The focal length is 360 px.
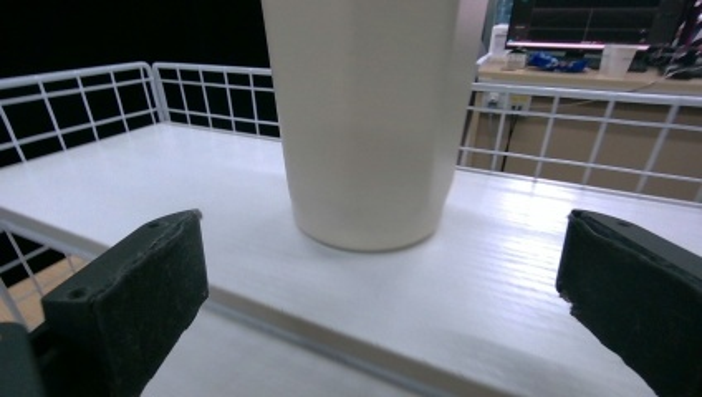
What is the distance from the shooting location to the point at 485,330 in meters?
0.11

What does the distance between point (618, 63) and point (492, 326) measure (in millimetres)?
1749

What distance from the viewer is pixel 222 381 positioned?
301mm

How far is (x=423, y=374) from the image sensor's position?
104 millimetres

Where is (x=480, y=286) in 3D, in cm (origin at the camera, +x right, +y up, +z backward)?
(4.8, -3.3, -13.3)

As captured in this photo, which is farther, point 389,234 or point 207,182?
point 207,182

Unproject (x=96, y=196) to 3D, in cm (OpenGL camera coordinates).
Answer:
(-14.1, 0.1, -19.9)

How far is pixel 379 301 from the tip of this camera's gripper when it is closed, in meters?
0.03

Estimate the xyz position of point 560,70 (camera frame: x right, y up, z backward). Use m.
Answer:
(0.853, 0.520, -1.451)

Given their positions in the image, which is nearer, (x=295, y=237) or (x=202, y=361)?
(x=295, y=237)

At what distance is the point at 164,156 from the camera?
25.8cm

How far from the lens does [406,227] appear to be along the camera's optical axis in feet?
0.48

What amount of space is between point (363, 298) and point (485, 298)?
0.04 meters

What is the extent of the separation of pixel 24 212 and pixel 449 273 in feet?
0.68

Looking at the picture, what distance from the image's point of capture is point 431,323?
4.59 inches

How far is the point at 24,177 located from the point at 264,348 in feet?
0.73

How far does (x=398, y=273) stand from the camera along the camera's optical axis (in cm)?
13.9

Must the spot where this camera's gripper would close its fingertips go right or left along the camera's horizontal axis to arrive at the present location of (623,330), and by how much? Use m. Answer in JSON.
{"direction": "right", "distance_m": 0.044}

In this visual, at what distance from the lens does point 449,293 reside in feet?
0.42

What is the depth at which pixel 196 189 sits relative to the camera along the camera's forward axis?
0.21 metres

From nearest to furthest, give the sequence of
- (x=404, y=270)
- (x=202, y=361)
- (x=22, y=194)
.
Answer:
(x=404, y=270) → (x=22, y=194) → (x=202, y=361)

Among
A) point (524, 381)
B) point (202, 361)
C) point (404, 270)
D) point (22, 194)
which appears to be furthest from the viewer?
point (202, 361)

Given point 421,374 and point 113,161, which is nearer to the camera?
point 421,374

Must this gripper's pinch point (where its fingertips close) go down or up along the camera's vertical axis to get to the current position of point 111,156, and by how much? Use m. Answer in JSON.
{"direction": "up", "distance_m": 0.037}

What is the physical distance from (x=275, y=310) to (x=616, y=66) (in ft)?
5.84

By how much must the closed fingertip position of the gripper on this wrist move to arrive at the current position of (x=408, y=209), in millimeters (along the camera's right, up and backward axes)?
(14, 2, -31)
